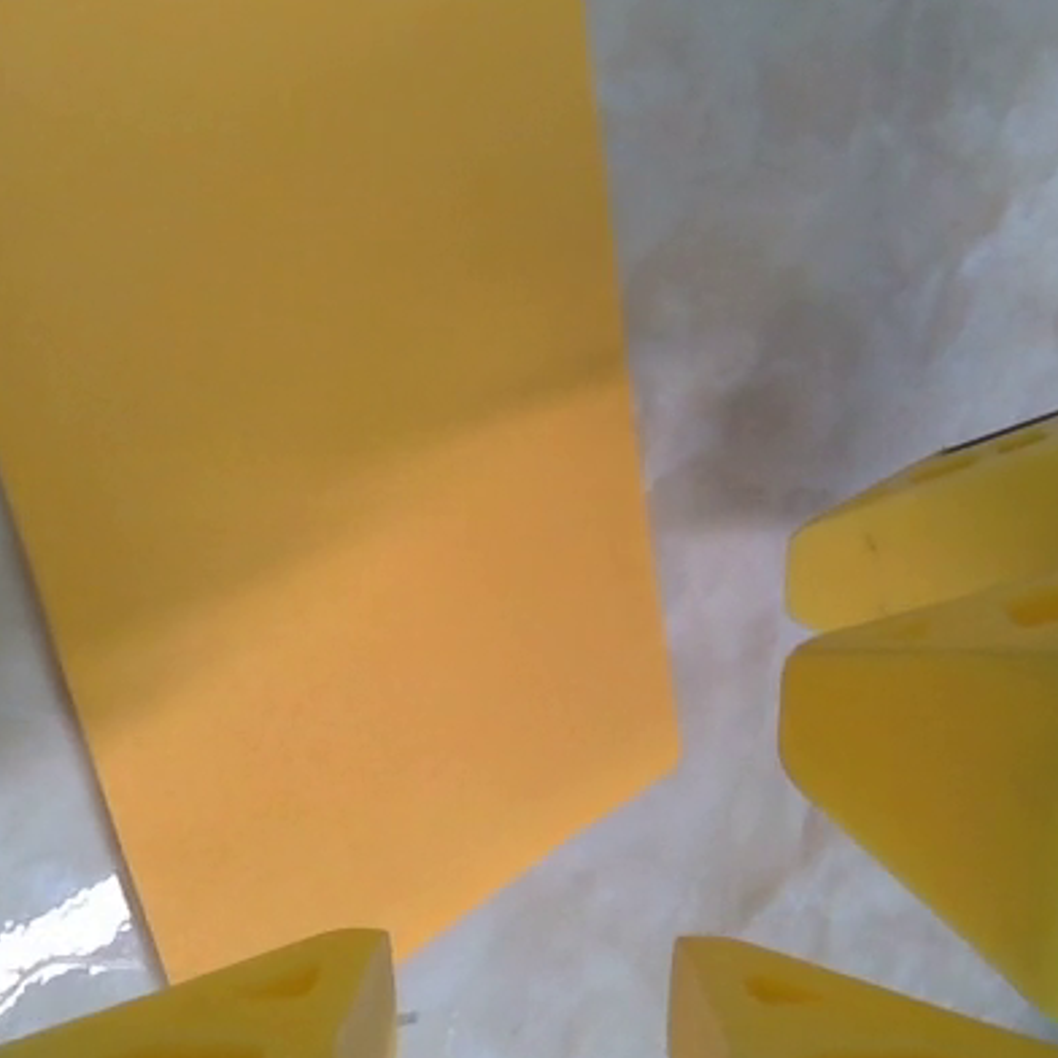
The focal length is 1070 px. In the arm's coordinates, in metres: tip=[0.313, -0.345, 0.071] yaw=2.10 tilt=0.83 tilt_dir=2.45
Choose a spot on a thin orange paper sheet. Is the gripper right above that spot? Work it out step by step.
Thin orange paper sheet: pixel (257, 201)
Going straight down, the gripper lands at: (226, 816)
Error right in the picture ≈ 0.007 m
Error up in the picture ≈ 0.072 m
Picture right, in the arm's axes = (cos(yaw), sin(yaw)) = (cos(2.10), sin(2.10)) = (-0.505, 0.863)
Picture up, in the arm's axes = (-sin(yaw), cos(yaw)) = (-0.863, -0.505)
Move = error right × picture right + error up × picture up = 0.007 × (-0.505, 0.863) + 0.072 × (-0.863, -0.505) = (-0.066, -0.030) m
Target = tip + move = (0.313, -0.345) + (-0.066, -0.030) = (0.247, -0.375) m
Distance to move = √((-0.066)² + (-0.030)²) = 0.072 m
Lined up (within 0.02 m)? 0.072 ≥ 0.02, so no
